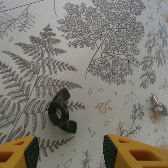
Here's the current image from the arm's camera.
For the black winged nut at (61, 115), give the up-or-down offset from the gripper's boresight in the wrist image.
0.4 cm up
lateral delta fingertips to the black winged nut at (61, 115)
0.7 cm to the left
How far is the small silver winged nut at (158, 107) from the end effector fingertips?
11.8 cm
